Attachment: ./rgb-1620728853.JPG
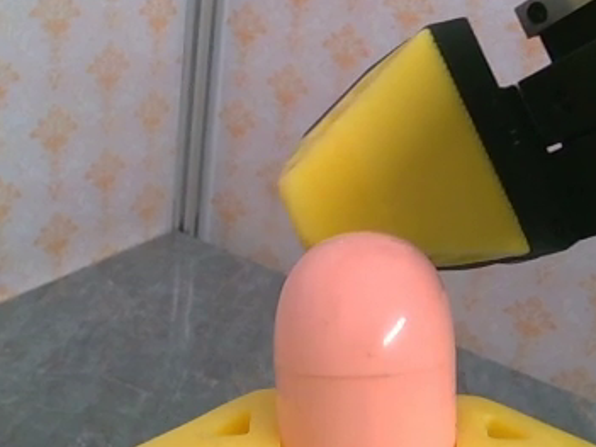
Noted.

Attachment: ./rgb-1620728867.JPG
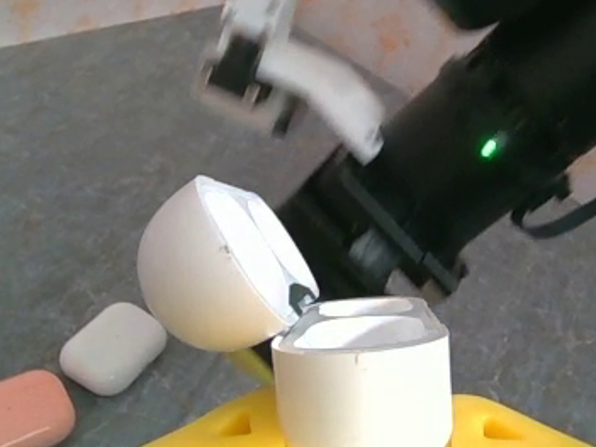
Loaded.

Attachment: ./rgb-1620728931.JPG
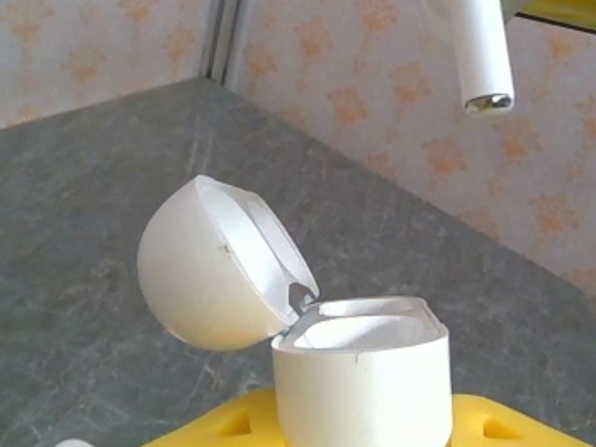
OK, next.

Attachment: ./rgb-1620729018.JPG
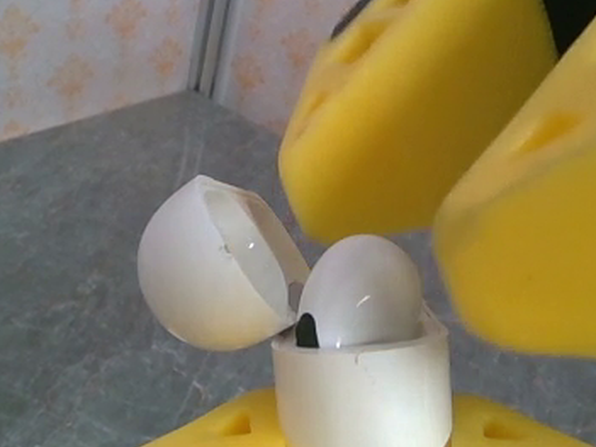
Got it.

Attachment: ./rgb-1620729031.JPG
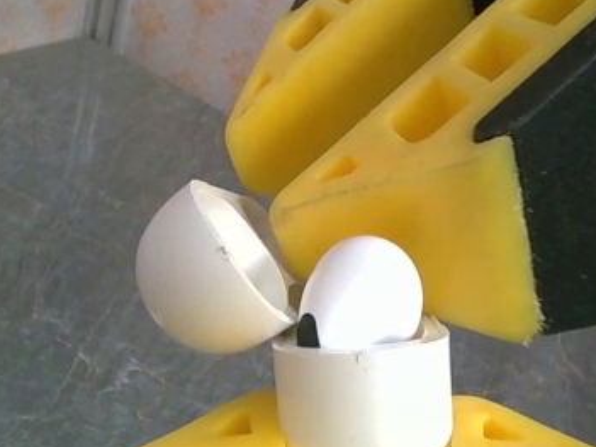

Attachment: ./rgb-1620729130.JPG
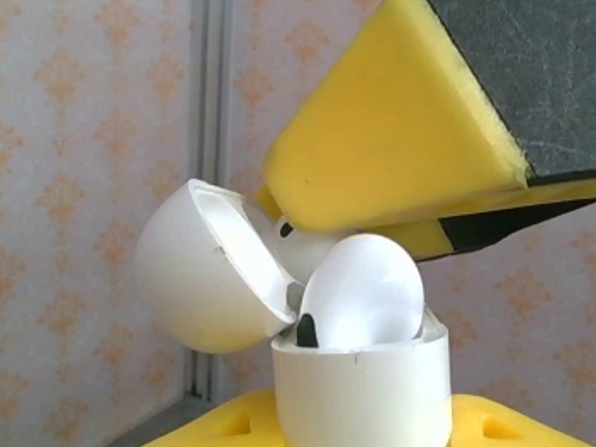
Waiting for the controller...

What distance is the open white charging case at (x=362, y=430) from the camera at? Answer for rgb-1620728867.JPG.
73 millimeters
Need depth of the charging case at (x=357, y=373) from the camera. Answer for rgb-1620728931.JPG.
72 millimeters
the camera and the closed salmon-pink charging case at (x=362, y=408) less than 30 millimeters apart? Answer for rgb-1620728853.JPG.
no
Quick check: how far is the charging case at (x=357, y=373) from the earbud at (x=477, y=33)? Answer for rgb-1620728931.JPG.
41 millimeters
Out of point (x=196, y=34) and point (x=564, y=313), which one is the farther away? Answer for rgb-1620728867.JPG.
point (x=196, y=34)
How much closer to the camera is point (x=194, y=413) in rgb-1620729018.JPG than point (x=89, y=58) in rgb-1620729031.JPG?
311 millimeters
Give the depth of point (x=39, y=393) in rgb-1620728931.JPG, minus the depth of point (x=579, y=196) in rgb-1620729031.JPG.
355 millimeters
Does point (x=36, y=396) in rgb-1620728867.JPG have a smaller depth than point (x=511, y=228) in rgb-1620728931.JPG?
yes
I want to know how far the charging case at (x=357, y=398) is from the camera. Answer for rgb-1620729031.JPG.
72 millimeters
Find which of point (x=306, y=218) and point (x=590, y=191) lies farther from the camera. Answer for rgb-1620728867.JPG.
point (x=590, y=191)
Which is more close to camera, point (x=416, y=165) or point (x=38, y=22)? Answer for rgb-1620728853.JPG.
point (x=416, y=165)
